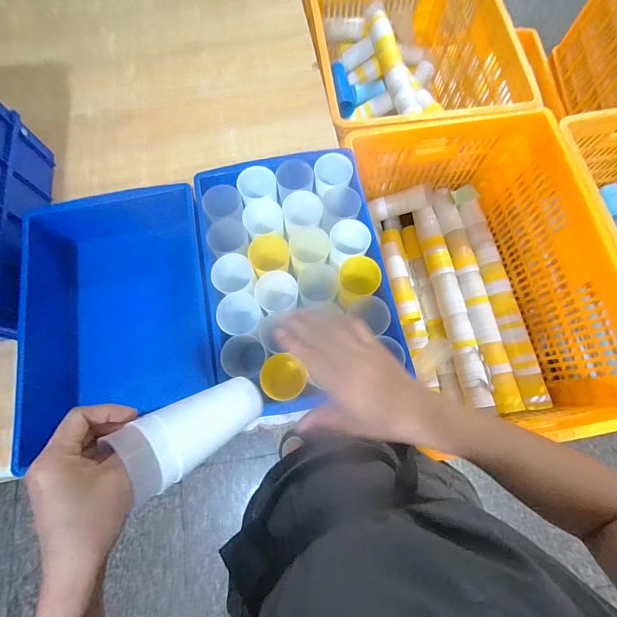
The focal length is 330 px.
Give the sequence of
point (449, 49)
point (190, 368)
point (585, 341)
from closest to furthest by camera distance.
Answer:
point (190, 368) < point (585, 341) < point (449, 49)

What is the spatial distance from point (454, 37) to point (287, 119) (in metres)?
0.725

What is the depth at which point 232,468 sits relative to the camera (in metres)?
1.203

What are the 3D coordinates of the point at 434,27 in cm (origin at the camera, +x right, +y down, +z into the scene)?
(44.9, -99.9, 117.5)

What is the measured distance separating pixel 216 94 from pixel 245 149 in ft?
0.561

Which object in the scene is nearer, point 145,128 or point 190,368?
point 190,368

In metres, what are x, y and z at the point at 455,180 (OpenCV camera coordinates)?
(0.400, -0.348, 0.902)

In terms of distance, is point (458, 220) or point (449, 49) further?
point (449, 49)

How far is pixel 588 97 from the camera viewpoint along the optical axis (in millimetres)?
1140

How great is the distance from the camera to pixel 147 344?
1.921 feet

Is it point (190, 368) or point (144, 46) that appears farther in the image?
point (144, 46)

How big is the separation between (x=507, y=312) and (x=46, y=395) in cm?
93.7

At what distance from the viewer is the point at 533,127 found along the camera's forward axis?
751 mm

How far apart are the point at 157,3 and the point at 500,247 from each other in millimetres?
1147

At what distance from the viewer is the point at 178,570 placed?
1.135 m

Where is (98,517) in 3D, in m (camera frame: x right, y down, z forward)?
(-0.150, 0.150, 0.237)

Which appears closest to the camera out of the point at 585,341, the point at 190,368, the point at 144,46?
the point at 190,368

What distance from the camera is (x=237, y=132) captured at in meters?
0.715

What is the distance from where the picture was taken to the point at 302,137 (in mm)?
711

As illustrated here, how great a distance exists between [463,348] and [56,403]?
808 millimetres

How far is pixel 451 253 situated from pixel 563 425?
465mm

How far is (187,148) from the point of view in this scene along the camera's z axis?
70.6 centimetres

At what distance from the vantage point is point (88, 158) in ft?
2.318
